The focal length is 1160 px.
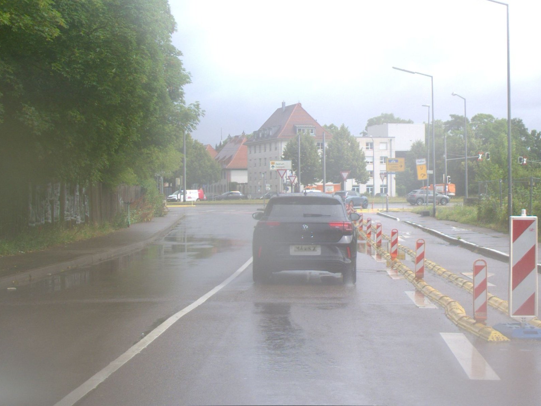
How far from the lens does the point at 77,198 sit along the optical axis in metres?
38.5

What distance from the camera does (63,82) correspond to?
28973mm

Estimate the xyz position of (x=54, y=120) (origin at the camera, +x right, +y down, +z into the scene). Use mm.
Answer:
(-5088, -1939, 27348)

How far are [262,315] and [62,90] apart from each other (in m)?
12.3

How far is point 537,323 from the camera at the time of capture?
40.9 feet

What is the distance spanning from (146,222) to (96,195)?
60.8 ft

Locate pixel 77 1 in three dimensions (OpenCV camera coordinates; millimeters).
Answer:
(-4537, -4710, 27314)

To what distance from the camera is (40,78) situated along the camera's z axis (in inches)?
1151

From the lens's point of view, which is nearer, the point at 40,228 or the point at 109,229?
the point at 40,228

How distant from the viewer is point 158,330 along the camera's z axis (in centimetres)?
1263

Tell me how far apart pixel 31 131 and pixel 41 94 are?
227 centimetres

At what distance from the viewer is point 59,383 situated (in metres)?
9.20

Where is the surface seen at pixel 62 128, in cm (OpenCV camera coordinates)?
(-499, -177, 2783)

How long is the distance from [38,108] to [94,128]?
2221 mm

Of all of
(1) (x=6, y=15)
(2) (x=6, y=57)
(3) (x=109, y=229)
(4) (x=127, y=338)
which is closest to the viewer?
(4) (x=127, y=338)

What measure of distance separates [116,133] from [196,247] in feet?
42.6

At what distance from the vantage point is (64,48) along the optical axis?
96.0 feet

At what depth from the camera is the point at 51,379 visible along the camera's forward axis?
9.55 metres

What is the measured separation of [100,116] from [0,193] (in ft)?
10.9

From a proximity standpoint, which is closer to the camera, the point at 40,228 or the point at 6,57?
the point at 6,57

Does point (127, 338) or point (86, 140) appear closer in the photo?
point (127, 338)

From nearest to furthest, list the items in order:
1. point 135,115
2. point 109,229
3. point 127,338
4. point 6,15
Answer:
point 127,338 → point 6,15 → point 135,115 → point 109,229

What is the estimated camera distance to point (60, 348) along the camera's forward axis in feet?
37.8
